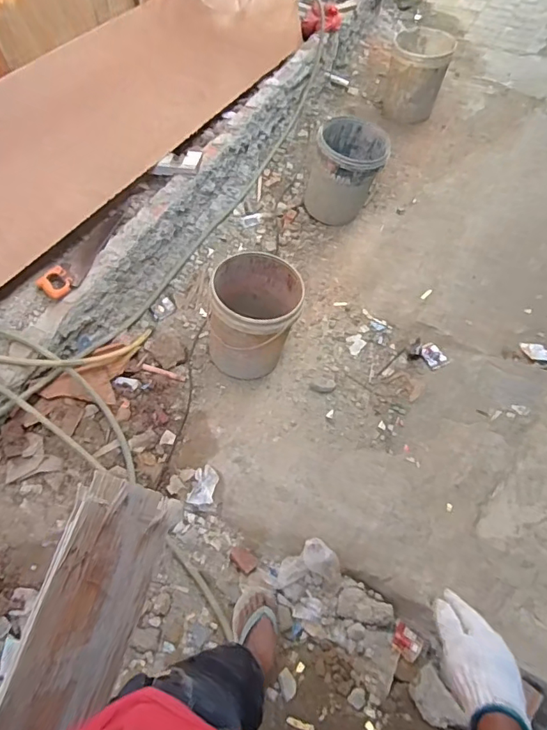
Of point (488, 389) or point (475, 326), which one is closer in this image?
point (488, 389)

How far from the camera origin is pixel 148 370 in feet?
6.270

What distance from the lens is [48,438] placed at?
1671 mm

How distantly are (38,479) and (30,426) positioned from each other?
18.6cm

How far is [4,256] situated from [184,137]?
1.079 m

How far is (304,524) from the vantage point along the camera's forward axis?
1623mm

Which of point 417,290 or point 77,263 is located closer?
point 77,263

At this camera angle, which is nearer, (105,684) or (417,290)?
(105,684)

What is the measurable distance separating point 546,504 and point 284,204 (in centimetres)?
175.5

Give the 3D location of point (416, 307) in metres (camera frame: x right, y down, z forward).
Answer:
(0.617, -0.255, 2.214)

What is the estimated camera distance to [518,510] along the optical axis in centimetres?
160.6

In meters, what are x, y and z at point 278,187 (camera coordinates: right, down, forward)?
(0.025, -0.936, 2.585)

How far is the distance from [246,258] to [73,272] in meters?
0.674

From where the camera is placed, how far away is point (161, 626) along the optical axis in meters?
1.457

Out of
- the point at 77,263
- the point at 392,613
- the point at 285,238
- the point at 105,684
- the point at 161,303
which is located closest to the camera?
the point at 105,684

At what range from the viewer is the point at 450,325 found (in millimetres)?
2149

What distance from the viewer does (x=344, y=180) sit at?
2.245 meters

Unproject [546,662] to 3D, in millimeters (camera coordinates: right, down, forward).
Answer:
(675, 737, 1335)

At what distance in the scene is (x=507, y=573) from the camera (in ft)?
4.881

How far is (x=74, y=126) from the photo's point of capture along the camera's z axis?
1790 millimetres

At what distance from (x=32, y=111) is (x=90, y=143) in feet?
0.853

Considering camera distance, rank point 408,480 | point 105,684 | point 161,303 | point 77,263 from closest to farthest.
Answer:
point 105,684
point 408,480
point 77,263
point 161,303

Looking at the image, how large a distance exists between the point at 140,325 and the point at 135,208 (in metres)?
0.550
